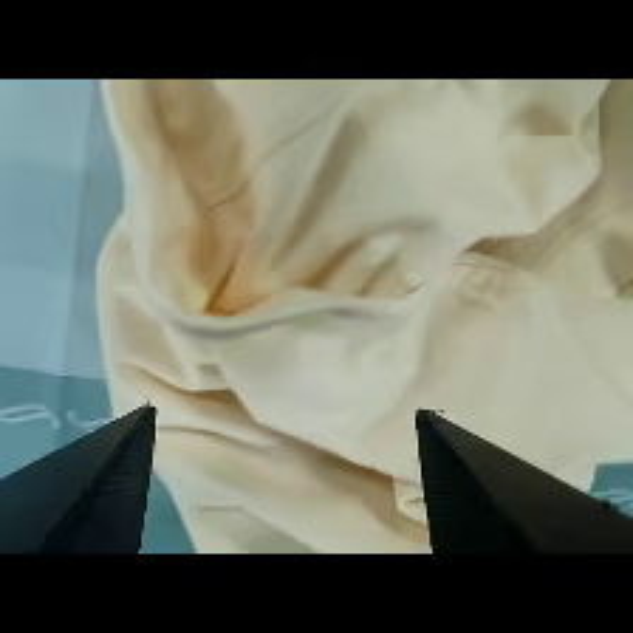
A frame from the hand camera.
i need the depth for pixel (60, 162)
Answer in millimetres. Approximately 242mm.
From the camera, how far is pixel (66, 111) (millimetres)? Roughly 236mm.
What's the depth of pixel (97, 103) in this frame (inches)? Estimated at 9.2in.
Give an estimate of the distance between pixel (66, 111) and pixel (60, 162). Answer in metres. 0.018m or so.
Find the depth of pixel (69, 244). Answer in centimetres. Estimated at 25.2cm.
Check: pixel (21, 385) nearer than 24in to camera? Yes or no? yes
